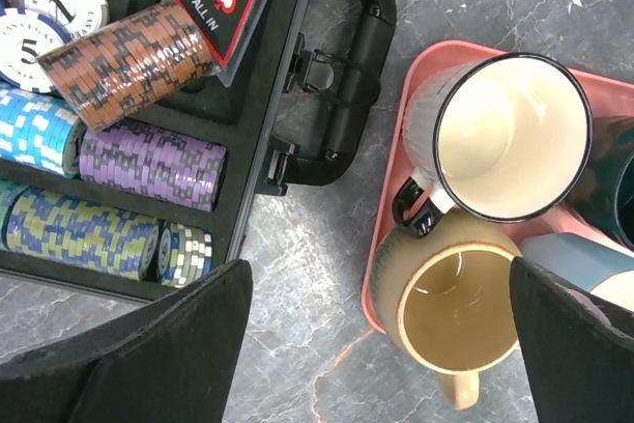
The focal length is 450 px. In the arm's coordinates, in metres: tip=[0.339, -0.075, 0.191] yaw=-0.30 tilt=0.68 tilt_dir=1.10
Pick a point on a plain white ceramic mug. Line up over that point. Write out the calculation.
Plain white ceramic mug: pixel (497, 113)
Going straight down, the gripper lands at: (346, 184)
Gap right in the picture ≈ 0.107 m
Gap up in the picture ≈ 0.049 m
Picture right, in the arm's axes = (cos(yaw), sin(yaw)) = (cos(-0.30), sin(-0.30)) = (0.955, -0.296)
Picture up, in the arm's axes = (-sin(yaw), cos(yaw)) = (0.296, 0.955)
Move = gap right × picture right + gap up × picture up = 0.107 × (0.955, -0.296) + 0.049 × (0.296, 0.955) = (0.117, 0.015) m
Target = tip + move = (0.339, -0.075) + (0.117, 0.015) = (0.456, -0.060) m
Distance to move = √(0.117² + 0.015²) = 0.118 m
Lined up to begin with (within 0.02 m)? 0.118 ≥ 0.02, so no
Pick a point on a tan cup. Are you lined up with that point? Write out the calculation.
Tan cup: pixel (469, 317)
Going straight down, the gripper lands at: (346, 184)
Gap right in the picture ≈ 0.078 m
Gap up in the picture ≈ -0.087 m
Picture right, in the arm's axes = (cos(yaw), sin(yaw)) = (cos(-0.30), sin(-0.30)) = (0.955, -0.296)
Picture up, in the arm's axes = (-sin(yaw), cos(yaw)) = (0.296, 0.955)
Move = gap right × picture right + gap up × picture up = 0.078 × (0.955, -0.296) + (-0.087) × (0.296, 0.955) = (0.049, -0.106) m
Target = tip + move = (0.339, -0.075) + (0.049, -0.106) = (0.388, -0.181) m
Distance to move = √(0.049² + (-0.106)²) = 0.117 m
Lined up (within 0.02 m)? 0.117 ≥ 0.02, so no
